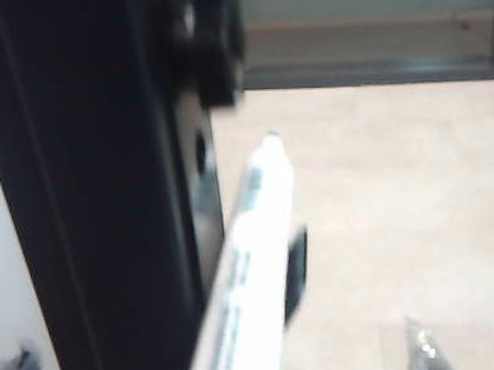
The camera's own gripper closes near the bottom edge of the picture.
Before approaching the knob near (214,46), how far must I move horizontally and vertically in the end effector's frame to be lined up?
left 1 millimetre, then up 47 millimetres
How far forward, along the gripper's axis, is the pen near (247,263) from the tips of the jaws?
about 20 millimetres
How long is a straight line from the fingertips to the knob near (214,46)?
about 51 millimetres
